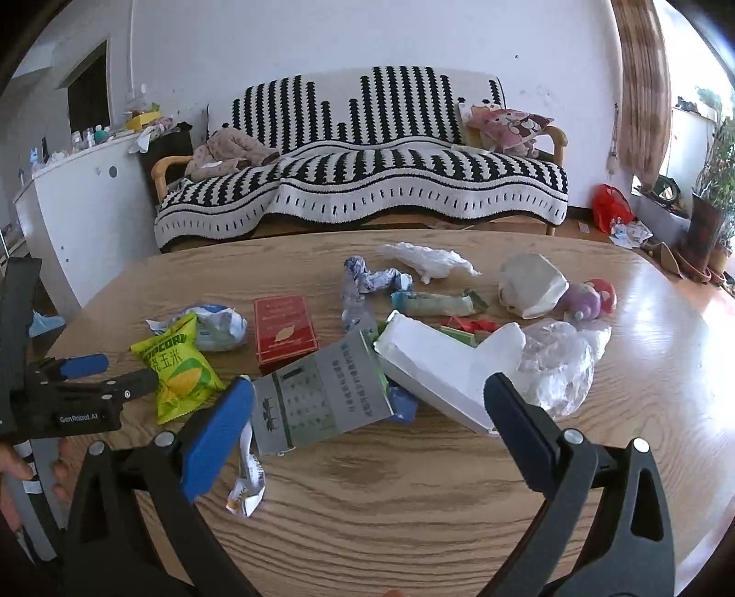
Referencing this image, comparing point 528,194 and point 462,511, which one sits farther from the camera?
point 528,194

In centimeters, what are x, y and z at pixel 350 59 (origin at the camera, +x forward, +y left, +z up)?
(107.9, 10.1, 127.7)

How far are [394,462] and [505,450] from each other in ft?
0.26

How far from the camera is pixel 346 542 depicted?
121 mm

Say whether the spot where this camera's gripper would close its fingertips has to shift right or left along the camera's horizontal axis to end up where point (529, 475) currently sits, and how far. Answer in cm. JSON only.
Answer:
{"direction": "right", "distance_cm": 4.9}

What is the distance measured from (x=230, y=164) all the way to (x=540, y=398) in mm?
1235

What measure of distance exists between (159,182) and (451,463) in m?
1.30

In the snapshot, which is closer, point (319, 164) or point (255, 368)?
point (255, 368)

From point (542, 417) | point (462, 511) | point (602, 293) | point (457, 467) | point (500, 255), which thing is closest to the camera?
point (542, 417)

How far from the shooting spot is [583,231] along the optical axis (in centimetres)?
153.7

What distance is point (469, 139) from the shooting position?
3.747ft

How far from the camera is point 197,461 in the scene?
0.06 meters

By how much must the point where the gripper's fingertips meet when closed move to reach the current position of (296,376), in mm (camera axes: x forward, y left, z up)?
(47, 49, -13)

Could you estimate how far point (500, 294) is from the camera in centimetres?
27.3

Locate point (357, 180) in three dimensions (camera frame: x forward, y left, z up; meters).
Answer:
(0.834, 0.037, 0.382)

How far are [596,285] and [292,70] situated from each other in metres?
1.64

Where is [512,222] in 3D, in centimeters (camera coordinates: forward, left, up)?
(95.0, -55.0, 29.9)

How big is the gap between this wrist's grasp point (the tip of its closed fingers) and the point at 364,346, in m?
0.04

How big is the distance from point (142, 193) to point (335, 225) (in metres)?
1.34

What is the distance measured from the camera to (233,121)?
1.14 metres

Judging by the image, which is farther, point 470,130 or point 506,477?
point 470,130

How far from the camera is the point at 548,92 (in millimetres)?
1151

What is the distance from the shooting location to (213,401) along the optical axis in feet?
0.69

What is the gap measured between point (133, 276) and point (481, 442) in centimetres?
63.6

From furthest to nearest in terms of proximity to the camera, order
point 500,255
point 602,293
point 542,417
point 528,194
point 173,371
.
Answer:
point 528,194, point 500,255, point 602,293, point 173,371, point 542,417

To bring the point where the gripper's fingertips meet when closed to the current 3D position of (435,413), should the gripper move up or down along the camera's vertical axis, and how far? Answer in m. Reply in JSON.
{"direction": "down", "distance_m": 0.047}

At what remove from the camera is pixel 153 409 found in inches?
7.67
